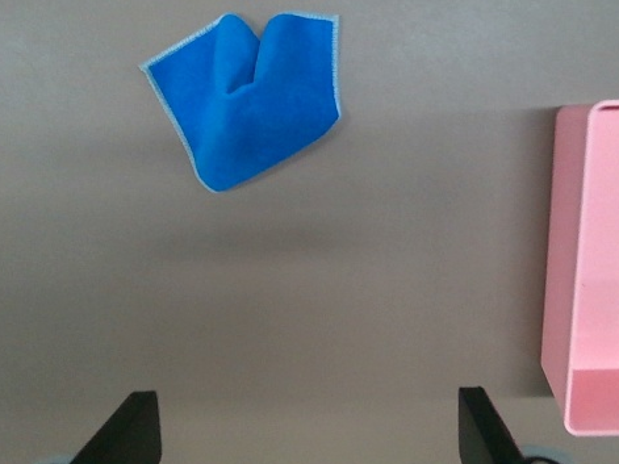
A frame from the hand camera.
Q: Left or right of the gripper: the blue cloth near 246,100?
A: left
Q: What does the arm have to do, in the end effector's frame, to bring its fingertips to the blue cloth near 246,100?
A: 0.074 meters left, then 0.124 meters up, then 0.305 meters forward
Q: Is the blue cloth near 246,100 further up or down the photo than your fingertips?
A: up
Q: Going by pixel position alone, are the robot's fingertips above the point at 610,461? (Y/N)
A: Y
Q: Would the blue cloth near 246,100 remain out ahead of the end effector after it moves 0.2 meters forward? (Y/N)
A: Y
